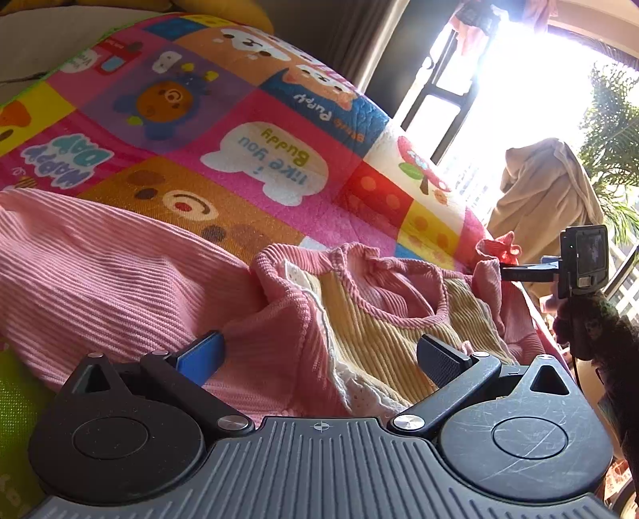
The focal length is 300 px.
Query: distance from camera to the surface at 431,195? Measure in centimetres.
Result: Approximately 42.7 cm.
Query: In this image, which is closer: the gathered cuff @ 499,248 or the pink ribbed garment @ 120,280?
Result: The pink ribbed garment is nearer.
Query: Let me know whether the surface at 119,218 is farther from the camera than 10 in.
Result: No.
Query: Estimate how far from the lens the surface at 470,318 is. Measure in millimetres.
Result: The surface at 470,318 sits about 258 mm away.
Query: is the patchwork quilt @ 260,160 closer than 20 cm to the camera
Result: No.
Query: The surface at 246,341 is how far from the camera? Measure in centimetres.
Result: Around 14.3 cm.
